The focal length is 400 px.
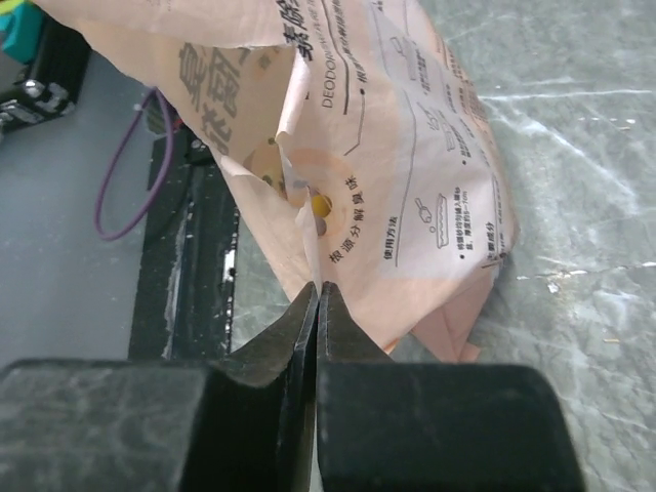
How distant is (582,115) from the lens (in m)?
0.288

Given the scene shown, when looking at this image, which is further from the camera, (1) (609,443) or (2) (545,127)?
(2) (545,127)

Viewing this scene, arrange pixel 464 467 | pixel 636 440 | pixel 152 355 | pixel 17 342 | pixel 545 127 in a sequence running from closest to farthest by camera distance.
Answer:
pixel 464 467 → pixel 636 440 → pixel 545 127 → pixel 152 355 → pixel 17 342

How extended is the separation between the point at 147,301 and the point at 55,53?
0.399 meters

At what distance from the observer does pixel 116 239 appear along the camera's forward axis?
446 millimetres

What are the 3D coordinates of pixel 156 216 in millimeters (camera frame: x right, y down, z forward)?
(-191, -29, 429)

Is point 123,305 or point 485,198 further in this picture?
point 123,305

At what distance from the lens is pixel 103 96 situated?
21.45 inches

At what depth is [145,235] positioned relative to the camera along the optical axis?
42.8cm

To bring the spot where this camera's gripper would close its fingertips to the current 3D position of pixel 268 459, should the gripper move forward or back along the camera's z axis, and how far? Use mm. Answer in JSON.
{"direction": "back", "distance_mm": 93}

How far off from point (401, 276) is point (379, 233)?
0.069 ft

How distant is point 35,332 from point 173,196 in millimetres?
230

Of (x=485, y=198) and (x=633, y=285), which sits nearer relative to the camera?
(x=485, y=198)

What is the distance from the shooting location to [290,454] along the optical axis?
0.064 metres

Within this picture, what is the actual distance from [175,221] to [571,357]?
0.365 metres

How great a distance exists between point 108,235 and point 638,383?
49.6 centimetres

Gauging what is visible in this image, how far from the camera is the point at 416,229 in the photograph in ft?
0.582

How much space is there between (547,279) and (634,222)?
2.51 inches

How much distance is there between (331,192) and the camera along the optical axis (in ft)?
0.517

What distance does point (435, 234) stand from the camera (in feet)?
0.596

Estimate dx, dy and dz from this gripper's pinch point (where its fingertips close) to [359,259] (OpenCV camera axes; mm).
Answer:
(15, -12, 13)

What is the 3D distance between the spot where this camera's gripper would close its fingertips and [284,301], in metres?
0.197

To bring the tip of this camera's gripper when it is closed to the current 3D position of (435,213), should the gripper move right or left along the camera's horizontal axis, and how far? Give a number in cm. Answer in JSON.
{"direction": "right", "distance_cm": 5.0}

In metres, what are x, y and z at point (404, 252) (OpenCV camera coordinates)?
(0.030, 0.004, 0.174)

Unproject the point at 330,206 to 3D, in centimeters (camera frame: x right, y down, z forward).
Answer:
(-0.2, -1.5, 15.8)

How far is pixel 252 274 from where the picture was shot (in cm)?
36.2

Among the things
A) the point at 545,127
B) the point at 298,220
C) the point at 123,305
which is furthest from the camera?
the point at 123,305
